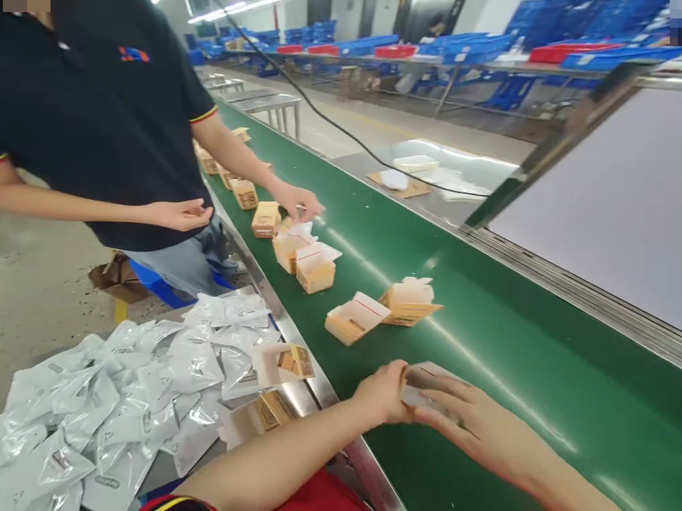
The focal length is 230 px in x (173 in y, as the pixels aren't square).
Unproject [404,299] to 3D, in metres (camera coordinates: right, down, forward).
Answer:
(0.121, 0.117, 0.492)

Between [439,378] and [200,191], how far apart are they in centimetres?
65.7

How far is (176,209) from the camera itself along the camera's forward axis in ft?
1.285

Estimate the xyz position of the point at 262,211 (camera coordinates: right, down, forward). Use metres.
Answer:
(-0.265, -0.200, 0.731)

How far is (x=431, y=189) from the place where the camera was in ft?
3.338

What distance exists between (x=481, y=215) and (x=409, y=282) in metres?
0.461

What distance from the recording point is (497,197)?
2.413ft

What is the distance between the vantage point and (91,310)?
121.5 cm

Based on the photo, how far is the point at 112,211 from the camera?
34.4cm

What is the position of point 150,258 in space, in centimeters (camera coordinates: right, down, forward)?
(-55.8, 1.3, 55.7)

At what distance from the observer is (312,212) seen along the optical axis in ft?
1.639

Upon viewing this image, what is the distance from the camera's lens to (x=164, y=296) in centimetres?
92.1

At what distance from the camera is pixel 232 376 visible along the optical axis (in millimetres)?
403

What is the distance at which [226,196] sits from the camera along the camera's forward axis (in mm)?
939

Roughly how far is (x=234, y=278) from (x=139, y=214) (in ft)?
3.932
